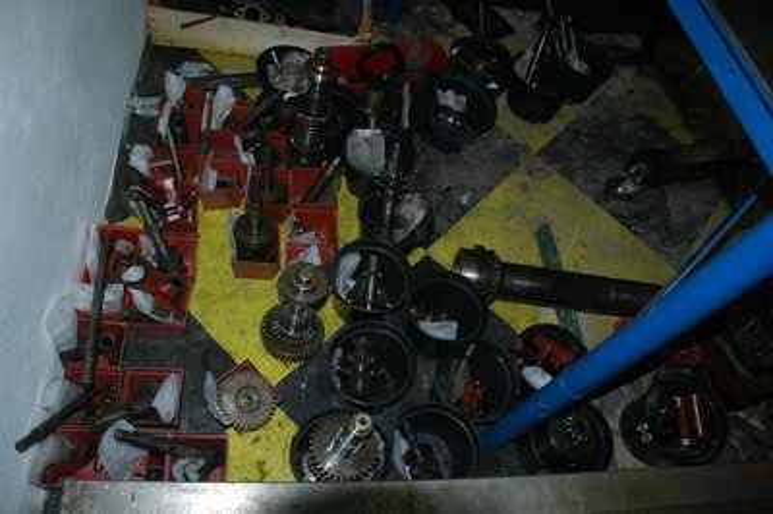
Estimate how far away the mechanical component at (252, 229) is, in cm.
144.4
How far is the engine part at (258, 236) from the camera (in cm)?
144.4
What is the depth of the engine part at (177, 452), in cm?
182.5
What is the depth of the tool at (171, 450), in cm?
182.5
